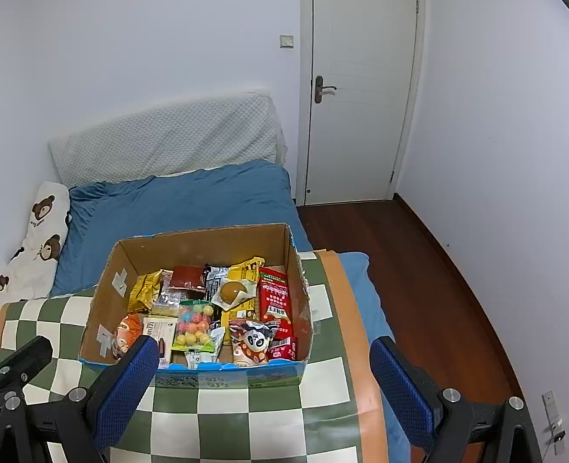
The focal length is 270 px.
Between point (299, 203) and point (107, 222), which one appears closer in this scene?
point (107, 222)

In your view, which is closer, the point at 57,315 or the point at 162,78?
the point at 57,315

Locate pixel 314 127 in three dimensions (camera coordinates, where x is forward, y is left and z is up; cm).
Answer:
(161.9, -20.0, 66.9)

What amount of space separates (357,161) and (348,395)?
174.9 centimetres

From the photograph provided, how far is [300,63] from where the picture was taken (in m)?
1.330

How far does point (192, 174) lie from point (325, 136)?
88.1cm

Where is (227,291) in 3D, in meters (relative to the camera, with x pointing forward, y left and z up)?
(0.433, 0.095, -0.100)

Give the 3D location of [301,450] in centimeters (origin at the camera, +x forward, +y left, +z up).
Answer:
(25.9, -3.0, -28.0)

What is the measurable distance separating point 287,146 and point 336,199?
1.985 feet

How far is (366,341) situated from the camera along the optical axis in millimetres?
367

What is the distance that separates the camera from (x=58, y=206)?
3.392 ft

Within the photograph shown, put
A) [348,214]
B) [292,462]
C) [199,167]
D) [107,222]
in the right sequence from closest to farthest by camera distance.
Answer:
[292,462] < [107,222] < [199,167] < [348,214]

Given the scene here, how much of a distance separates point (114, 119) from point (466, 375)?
2420mm

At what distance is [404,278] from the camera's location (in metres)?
1.498

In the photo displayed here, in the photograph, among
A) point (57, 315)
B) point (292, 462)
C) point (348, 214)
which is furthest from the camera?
point (348, 214)

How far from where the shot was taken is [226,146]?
1512 mm

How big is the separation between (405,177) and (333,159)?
62.2 centimetres

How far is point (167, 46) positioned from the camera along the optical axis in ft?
3.616

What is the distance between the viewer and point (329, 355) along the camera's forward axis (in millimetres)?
357

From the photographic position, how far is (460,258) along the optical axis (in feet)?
4.842

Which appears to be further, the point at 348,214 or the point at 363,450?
the point at 348,214

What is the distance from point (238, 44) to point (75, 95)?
99.8cm

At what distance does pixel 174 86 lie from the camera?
1267 mm
